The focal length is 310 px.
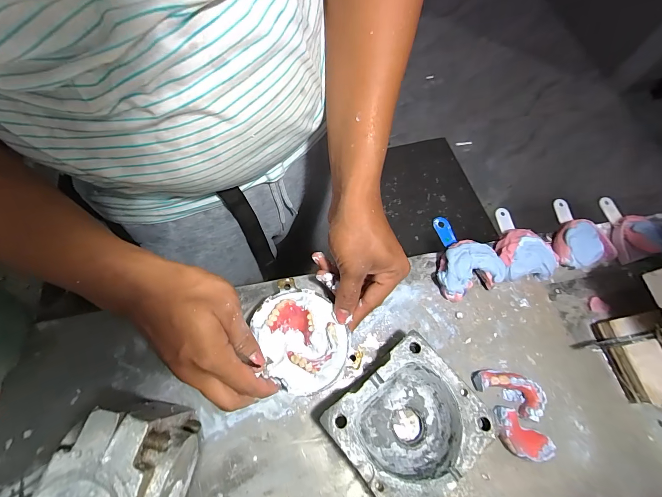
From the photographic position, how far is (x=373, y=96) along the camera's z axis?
11.45 inches

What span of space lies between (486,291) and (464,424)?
0.16 m

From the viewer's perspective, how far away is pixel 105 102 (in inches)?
8.24

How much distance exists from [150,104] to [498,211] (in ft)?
1.36

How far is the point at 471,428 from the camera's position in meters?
0.28

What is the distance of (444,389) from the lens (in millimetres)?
305

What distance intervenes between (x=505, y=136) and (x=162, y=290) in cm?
199.2

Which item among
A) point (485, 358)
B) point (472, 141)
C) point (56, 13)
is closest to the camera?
point (56, 13)

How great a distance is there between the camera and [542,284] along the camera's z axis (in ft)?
1.27

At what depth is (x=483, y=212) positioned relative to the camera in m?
1.42

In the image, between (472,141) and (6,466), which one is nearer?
(6,466)

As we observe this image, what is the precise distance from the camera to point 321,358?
31.7cm

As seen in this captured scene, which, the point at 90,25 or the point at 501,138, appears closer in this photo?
the point at 90,25

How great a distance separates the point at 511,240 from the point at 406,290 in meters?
0.14

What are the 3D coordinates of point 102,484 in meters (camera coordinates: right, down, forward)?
(-0.146, 0.151, 0.199)

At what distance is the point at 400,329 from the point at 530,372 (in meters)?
0.15

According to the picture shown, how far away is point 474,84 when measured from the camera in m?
1.88

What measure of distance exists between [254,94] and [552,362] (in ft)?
1.35

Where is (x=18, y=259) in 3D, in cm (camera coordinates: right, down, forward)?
(-23.8, 0.8, 23.8)

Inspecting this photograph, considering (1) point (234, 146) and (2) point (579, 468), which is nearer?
(1) point (234, 146)

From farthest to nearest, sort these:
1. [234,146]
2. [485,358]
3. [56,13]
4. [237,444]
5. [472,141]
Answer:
[472,141], [485,358], [237,444], [234,146], [56,13]

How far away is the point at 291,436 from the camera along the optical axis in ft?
1.02

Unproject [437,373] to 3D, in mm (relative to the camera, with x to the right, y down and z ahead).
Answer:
(105, 123, 307)
